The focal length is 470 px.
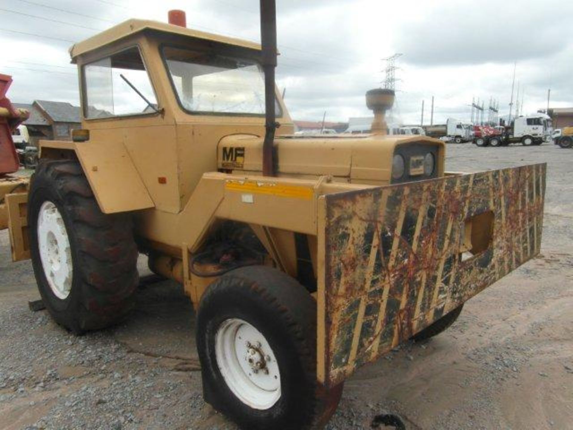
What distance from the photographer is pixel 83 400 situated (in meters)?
2.90

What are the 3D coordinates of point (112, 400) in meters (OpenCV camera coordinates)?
(-1.08, 1.15, 2.91)

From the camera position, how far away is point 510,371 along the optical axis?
318 cm

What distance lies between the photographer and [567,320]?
395 centimetres

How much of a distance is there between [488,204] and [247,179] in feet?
4.74

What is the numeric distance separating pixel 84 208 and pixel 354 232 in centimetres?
226

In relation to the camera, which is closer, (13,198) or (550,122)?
(13,198)

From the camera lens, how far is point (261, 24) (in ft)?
8.86

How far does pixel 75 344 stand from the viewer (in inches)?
144

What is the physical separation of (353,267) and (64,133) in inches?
1564

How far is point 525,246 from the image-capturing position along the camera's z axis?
3.27 metres

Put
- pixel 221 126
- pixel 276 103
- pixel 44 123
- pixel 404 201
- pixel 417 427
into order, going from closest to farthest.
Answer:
pixel 404 201, pixel 417 427, pixel 221 126, pixel 276 103, pixel 44 123

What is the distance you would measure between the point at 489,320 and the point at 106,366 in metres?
3.09

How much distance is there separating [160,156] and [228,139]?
19.5 inches

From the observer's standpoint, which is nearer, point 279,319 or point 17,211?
point 279,319

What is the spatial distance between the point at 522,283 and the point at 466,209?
110 inches

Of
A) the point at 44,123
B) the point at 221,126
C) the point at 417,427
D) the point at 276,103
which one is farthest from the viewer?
the point at 44,123

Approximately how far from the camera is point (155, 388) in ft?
9.98

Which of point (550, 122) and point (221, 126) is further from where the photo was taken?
point (550, 122)

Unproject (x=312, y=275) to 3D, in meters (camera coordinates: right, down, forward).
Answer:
(0.16, 0.37, 2.85)

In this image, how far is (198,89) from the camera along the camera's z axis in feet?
11.5

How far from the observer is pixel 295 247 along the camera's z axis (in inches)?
110

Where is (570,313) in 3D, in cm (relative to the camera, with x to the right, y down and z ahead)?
(247, 86, 408)
